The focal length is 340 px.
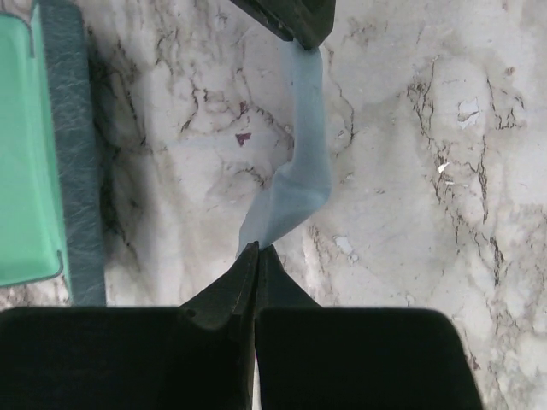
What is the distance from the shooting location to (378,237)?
0.197 meters

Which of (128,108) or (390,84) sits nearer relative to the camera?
(390,84)

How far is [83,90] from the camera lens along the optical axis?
153 millimetres

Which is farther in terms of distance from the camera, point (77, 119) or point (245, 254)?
point (77, 119)

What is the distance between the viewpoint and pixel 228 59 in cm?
18.3

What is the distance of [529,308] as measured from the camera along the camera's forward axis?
194mm

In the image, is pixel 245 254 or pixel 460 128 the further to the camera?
pixel 460 128

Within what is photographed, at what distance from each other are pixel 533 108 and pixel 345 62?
3.80 inches

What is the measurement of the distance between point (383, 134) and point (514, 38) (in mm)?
73

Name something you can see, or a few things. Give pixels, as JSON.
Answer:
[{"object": "pale blue cloth", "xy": [303, 162]}]

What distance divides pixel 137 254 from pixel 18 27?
0.486 ft

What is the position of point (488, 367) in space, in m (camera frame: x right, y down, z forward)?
(0.134, 0.100, 0.209)

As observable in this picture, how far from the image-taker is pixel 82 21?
0.147m

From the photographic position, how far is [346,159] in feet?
0.616

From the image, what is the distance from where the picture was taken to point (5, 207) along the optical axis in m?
0.213

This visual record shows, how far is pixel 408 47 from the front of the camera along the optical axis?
16.7cm

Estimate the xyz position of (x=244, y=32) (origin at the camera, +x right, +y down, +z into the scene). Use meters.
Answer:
(-0.017, -0.094, 0.178)

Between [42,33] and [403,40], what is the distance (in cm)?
16.5
